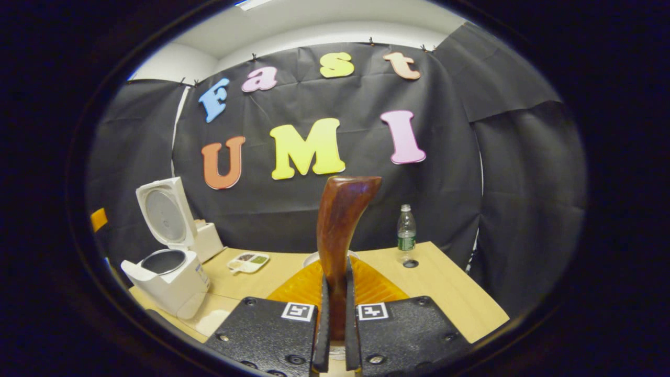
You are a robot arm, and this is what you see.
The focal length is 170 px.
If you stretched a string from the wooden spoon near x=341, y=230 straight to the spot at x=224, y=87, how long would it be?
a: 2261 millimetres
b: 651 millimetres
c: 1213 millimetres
c
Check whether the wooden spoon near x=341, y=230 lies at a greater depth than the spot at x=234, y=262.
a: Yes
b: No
b
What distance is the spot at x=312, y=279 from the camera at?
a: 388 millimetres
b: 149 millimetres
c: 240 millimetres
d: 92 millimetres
d
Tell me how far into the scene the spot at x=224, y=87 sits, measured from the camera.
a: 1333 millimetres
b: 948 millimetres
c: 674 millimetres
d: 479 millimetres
c
